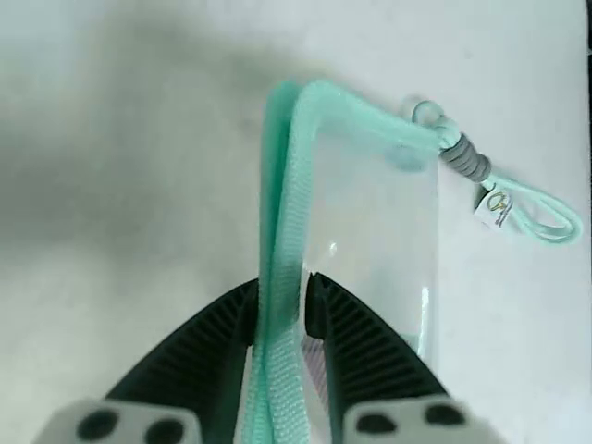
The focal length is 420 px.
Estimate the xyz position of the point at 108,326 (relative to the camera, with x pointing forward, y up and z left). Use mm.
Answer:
(149, -39, 64)

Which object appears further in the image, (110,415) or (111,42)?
(111,42)

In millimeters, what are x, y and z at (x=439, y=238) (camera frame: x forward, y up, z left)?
(266, -14, -94)

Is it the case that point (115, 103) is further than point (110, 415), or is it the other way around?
point (115, 103)

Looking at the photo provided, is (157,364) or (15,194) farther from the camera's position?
(15,194)

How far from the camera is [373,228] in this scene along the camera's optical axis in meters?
0.23

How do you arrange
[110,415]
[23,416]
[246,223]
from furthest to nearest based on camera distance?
1. [246,223]
2. [23,416]
3. [110,415]

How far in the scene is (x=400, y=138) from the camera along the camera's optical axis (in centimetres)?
23.5

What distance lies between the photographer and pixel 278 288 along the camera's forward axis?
139 millimetres

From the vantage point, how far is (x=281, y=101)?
0.570 ft

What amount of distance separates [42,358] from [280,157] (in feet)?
0.35

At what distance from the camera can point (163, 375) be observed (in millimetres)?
90

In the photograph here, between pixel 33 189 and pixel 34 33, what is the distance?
1.93 inches

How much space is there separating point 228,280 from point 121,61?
0.09 metres

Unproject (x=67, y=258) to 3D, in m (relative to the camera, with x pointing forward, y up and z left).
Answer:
(0.141, -0.014, 0.074)

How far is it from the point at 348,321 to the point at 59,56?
12.3 cm

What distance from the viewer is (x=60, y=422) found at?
0.245ft

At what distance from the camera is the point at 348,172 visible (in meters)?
0.21

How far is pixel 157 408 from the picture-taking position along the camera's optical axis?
0.08m

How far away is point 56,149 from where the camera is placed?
138mm

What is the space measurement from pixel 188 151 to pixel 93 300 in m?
0.06

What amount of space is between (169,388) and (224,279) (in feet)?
0.29

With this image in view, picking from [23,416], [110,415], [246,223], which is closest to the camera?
[110,415]
